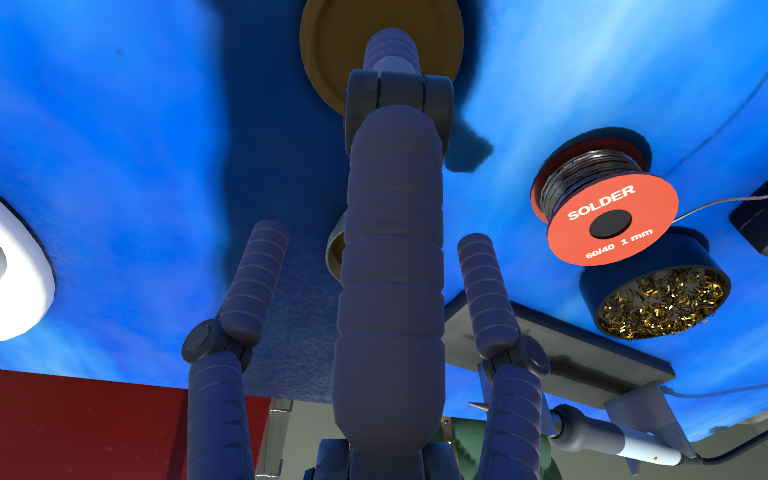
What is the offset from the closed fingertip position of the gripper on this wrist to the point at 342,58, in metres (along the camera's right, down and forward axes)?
(-0.014, -0.056, 0.015)

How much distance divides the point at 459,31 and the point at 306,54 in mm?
56

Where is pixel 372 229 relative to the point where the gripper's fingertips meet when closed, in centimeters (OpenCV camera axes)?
(0.0, 1.1, -8.2)

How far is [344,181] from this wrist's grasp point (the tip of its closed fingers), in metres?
0.066

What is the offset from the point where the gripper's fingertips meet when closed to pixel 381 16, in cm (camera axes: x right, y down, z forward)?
(0.1, -6.6, 0.5)

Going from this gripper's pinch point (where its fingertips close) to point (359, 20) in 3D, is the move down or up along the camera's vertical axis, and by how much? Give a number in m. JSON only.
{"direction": "up", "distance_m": 0.065}

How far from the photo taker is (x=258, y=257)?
13.0 centimetres

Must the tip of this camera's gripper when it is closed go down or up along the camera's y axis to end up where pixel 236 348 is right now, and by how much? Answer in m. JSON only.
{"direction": "down", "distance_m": 0.045}

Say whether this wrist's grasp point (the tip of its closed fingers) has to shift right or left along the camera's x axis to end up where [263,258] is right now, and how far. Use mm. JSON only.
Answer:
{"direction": "left", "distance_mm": 39}

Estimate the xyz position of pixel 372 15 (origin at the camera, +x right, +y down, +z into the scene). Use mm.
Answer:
(-4, -79, 135)

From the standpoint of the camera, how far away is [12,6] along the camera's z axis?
14.0 cm

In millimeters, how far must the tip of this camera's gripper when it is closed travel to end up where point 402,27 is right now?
65

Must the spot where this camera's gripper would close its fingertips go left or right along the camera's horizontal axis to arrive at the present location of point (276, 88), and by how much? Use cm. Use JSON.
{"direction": "left", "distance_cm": 4.3}

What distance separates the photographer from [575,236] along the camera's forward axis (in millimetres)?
177

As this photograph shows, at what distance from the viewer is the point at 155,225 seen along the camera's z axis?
21.3cm

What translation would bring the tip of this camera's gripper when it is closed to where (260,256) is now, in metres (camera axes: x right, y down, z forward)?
(-0.040, 0.018, 0.000)

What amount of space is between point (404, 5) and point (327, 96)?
0.043 metres

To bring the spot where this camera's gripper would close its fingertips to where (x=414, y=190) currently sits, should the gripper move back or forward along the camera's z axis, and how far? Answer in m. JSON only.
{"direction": "back", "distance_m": 0.080}

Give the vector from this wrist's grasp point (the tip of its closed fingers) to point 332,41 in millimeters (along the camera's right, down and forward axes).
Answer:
(-17, -60, 11)
